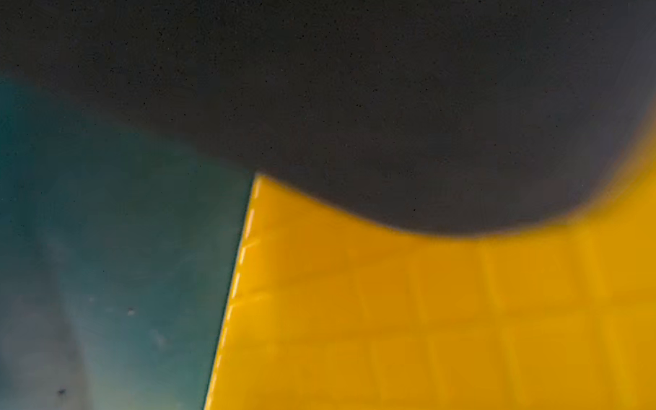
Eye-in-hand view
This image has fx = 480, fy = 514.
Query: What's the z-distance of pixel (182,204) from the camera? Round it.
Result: ~8 centimeters
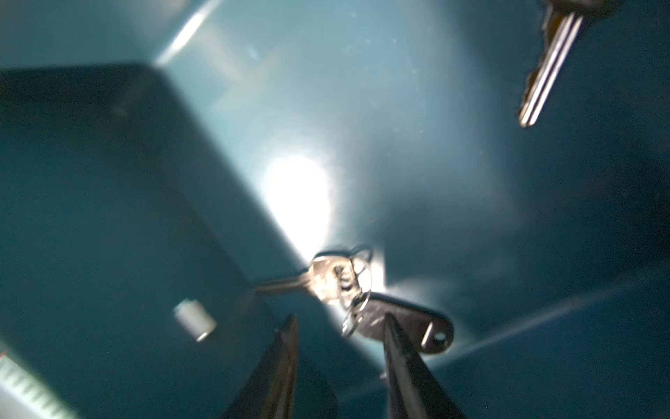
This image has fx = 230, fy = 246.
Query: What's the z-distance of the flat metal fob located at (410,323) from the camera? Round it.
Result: ~11 centimeters
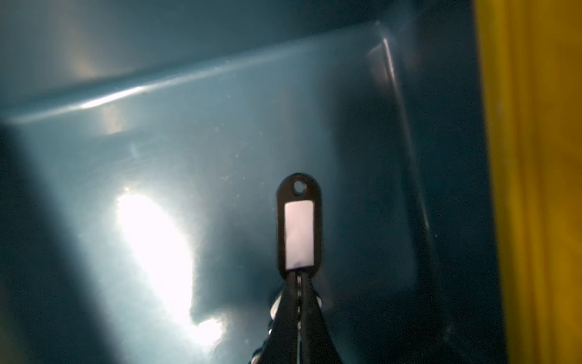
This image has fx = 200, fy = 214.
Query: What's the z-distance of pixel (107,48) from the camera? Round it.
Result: ~7 centimeters
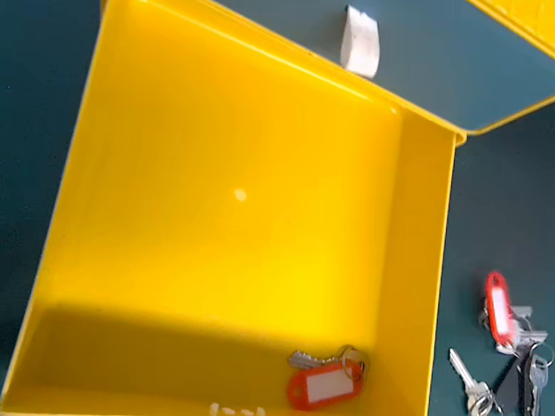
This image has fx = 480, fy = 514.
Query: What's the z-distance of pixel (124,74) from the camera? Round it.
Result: ~26 centimeters
